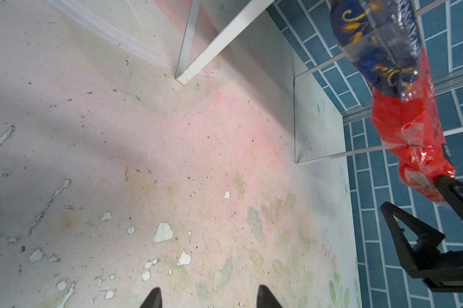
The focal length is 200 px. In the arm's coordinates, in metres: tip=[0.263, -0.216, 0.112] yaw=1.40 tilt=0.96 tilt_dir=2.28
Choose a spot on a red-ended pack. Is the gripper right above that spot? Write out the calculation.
Red-ended pack: at (406, 122)
Spot straight below the gripper: (121, 266)
Error right in the image ≈ 0.200 m
Error up in the image ≈ 0.122 m
Image right, in the arm's axes = (cos(yaw), sin(yaw)) = (cos(1.40), sin(1.40)) = (0.170, 0.985)
Image up, in the arm's axes = (-sin(yaw), cos(yaw)) = (-0.985, 0.170)
Move = error right * image right + error up * image up = 0.200 * (0.170, 0.985) + 0.122 * (-0.985, 0.170) = (-0.086, 0.218) m
New position = tip + move = (0.263, -0.216) + (-0.086, 0.218) = (0.177, 0.002) m
Length of the move = sqrt((-0.086)^2 + 0.218^2) = 0.234 m
Lined up (within 0.02 m)? 0.234 >= 0.02, so no
